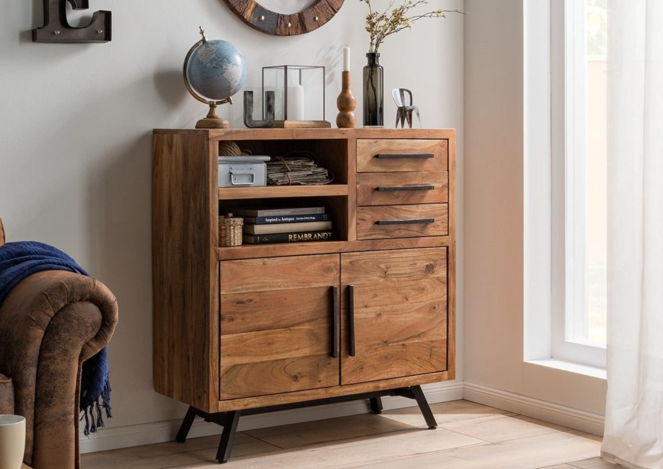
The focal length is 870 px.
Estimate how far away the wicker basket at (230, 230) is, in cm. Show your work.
Edge pixels: (230, 213), (230, 246)
True size: about 10.4 cm
Size in the image = 246 - 213 = 33 px
Depth = focal length * true size / size in the image = 870 * 10.4 / 33 = 274.2 cm
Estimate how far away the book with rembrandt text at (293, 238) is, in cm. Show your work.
Edge pixels: (242, 240), (332, 235)
True size: about 29.1 cm
Size in the image = sqrt((332 - 242)^2 + (240 - 235)^2) = 90 px
Depth = focal length * true size / size in the image = 870 * 29.1 / 90 = 281.3 cm
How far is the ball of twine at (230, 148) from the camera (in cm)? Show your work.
Edge pixels: (218, 151), (241, 151)
True size: about 7.5 cm
Size in the image = 241 - 218 = 23 px
Depth = focal length * true size / size in the image = 870 * 7.5 / 23 = 283.7 cm
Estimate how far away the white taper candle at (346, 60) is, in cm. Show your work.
Edge pixels: (346, 46), (346, 71)
True size: about 8.7 cm
Size in the image = 71 - 46 = 25 px
Depth = focal length * true size / size in the image = 870 * 8.7 / 25 = 302.8 cm
